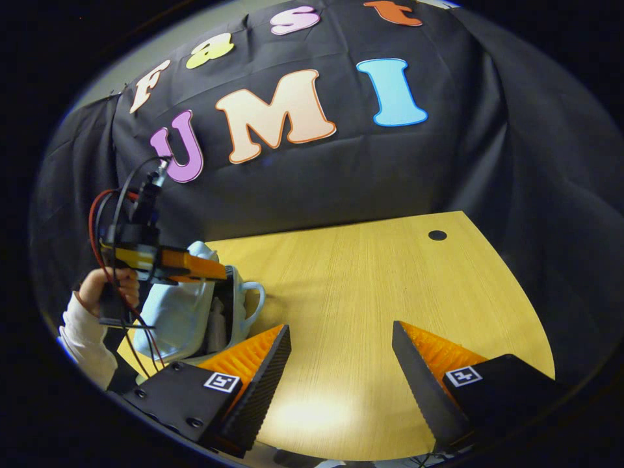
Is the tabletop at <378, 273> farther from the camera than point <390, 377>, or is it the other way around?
The tabletop at <378, 273>, I'd say.

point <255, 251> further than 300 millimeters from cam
yes

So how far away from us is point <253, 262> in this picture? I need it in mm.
About 684 millimeters from the camera.

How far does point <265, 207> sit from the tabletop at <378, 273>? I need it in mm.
Around 491 millimeters, point to point.

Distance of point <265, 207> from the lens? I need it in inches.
The depth is 30.1 inches.

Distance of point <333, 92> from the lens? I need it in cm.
50.8 centimeters from the camera.

